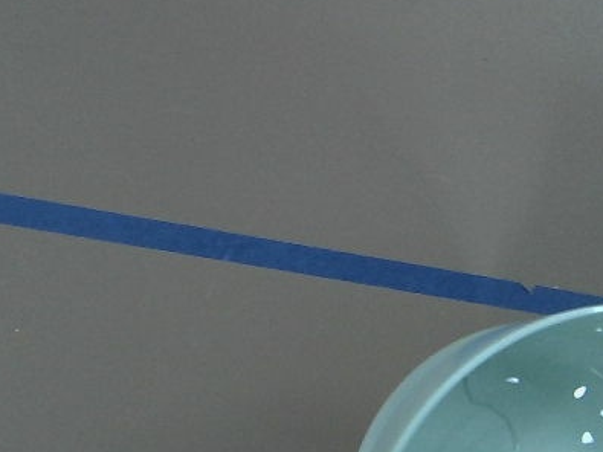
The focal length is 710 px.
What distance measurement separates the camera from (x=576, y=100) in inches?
10.13

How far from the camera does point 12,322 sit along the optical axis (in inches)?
9.62

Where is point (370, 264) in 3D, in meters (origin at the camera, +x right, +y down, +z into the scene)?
(0.025, 0.014, 0.253)

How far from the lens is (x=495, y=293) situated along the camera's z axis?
0.845 ft

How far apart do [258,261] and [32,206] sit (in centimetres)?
8.0

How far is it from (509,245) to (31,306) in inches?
6.68

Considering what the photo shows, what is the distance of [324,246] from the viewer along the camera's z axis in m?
0.252

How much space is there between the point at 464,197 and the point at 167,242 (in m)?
0.107

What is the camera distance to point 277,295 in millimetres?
251

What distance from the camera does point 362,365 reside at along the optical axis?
25.5 centimetres

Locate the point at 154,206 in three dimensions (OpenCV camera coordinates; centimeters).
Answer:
(-5.1, -0.7, 24.7)

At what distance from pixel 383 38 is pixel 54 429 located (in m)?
0.179

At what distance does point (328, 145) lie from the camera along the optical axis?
0.251 metres

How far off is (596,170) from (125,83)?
17.2 centimetres

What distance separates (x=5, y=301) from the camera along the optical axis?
0.244 m

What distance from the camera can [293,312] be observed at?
0.252 metres

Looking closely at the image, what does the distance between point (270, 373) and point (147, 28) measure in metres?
0.128

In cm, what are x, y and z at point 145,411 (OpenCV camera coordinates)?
(-5.4, 6.5, 24.9)
